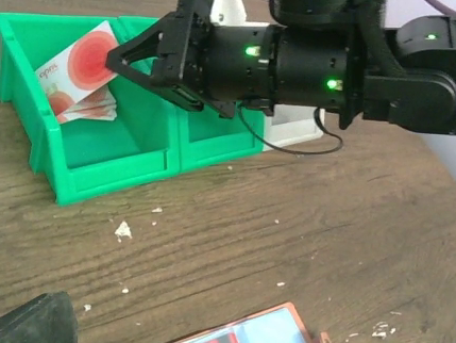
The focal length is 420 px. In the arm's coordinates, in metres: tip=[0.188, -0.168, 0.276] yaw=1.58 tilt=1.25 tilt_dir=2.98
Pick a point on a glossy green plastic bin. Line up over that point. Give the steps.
Glossy green plastic bin: pixel (236, 143)
Going straight down, the gripper lands: below the image
Gap right in the image ≈ 0.075 m
Gap up in the image ≈ 0.306 m
Image right, in the arm's axes = (cos(yaw), sin(yaw)) = (cos(1.58), sin(1.58)) = (-0.009, 1.000)
Image up, in the arm's axes = (-sin(yaw), cos(yaw)) = (-1.000, -0.009)
Move = gap right · image right + gap up · image up = 0.075 · (-0.009, 1.000) + 0.306 · (-1.000, -0.009) = (-0.307, 0.072) m
New position = tip + move = (0.188, -0.168) + (-0.307, 0.072) = (-0.119, -0.096) m
Distance to move = √((-0.307)² + 0.072²) = 0.315 m
Lined up before moving (within 0.02 m)? 0.315 ≥ 0.02, so no
